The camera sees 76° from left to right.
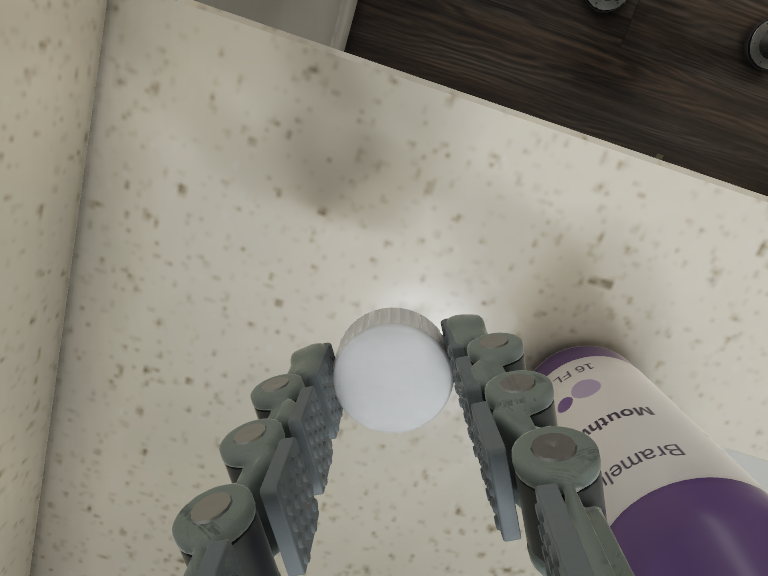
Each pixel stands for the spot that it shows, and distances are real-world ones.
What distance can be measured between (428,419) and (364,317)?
0.126 feet

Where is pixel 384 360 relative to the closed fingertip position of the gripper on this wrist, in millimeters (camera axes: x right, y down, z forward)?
(-2, -8, 4)

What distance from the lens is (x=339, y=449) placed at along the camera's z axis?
11.60 inches

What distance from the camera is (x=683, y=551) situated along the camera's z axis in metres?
0.145

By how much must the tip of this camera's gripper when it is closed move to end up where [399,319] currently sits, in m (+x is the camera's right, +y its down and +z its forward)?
(0.002, -0.020, 0.005)

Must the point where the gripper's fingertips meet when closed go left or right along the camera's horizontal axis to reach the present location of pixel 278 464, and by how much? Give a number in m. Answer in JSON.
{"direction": "left", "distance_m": 0.024}

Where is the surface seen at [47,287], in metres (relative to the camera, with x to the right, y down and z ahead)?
(-0.170, 0.000, 0.250)

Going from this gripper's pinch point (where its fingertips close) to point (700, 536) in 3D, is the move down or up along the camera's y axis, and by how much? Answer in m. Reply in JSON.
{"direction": "down", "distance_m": 0.043}

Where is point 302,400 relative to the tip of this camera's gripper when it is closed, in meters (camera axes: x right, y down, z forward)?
(-0.024, -0.001, -0.019)

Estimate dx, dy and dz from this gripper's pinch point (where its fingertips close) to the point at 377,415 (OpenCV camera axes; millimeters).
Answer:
(-5, 11, 10)

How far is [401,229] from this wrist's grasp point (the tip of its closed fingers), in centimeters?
12.5

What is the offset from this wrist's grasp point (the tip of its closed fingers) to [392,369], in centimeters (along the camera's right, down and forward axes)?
(0.0, -0.5, 0.5)

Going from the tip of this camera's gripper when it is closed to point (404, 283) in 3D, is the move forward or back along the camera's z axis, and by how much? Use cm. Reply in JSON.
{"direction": "forward", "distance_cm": 11.7}

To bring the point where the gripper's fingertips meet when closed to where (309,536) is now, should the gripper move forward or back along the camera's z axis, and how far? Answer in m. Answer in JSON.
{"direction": "back", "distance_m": 0.041}

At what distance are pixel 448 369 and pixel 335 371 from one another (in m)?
0.035

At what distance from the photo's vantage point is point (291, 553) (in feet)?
0.327

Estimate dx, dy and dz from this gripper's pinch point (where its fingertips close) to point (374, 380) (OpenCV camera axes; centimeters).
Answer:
(-0.5, -0.1, 0.6)

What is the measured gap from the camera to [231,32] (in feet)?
0.759

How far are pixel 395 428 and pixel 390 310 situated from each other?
3.8 cm

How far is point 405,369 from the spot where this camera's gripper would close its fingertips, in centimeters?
0.8
